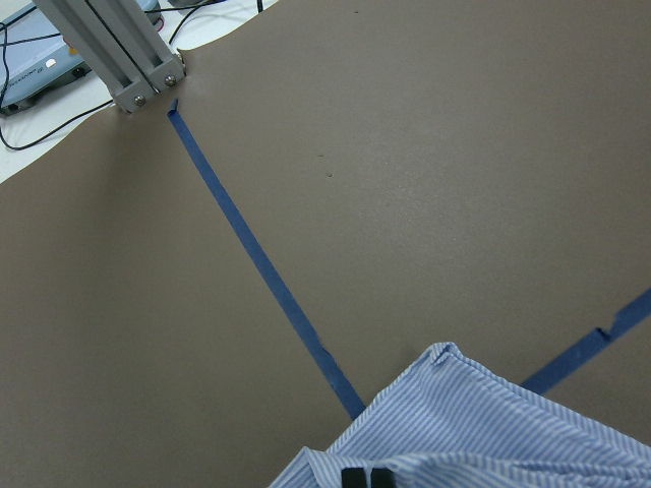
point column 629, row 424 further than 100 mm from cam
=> Yep.
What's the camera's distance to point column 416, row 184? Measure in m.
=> 0.313 m.
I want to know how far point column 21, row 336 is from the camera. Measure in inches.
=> 13.5 in.
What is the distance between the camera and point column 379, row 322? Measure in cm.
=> 27.3 cm.
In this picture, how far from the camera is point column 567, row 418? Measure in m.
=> 0.194 m.
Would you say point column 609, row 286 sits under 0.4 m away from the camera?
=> Yep.
